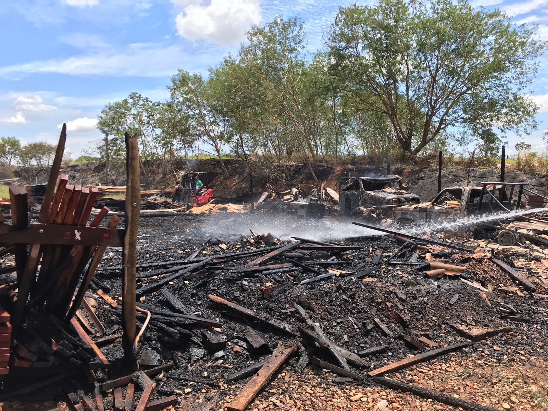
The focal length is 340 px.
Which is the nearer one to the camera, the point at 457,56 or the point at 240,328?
the point at 240,328

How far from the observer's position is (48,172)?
151ft

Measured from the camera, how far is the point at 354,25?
20.5 metres

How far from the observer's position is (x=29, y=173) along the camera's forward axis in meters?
46.6

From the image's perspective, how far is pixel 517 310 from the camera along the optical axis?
5914 mm

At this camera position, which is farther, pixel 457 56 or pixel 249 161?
pixel 249 161

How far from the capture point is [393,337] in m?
4.92

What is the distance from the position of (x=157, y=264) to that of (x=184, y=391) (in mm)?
4175

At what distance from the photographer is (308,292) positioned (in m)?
5.70

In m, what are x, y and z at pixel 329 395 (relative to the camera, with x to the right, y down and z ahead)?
(0.61, 2.08, 3.73)

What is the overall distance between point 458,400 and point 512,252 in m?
7.00

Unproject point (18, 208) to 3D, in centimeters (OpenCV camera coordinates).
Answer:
(-215, 2, 287)

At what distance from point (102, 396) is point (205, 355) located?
131 cm

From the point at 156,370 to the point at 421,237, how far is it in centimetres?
834

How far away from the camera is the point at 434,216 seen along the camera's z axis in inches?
438

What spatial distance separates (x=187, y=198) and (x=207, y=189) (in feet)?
5.31

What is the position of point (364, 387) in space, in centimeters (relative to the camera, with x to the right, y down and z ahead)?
(103, 207, 388)

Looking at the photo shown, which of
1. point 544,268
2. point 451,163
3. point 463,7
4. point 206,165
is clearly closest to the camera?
point 544,268

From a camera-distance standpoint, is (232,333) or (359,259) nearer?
(232,333)

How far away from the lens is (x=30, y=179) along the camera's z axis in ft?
151

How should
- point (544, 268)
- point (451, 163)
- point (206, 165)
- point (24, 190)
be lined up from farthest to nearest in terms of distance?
point (206, 165) → point (451, 163) → point (544, 268) → point (24, 190)

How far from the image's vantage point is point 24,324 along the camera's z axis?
342cm

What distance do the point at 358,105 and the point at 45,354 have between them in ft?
82.4
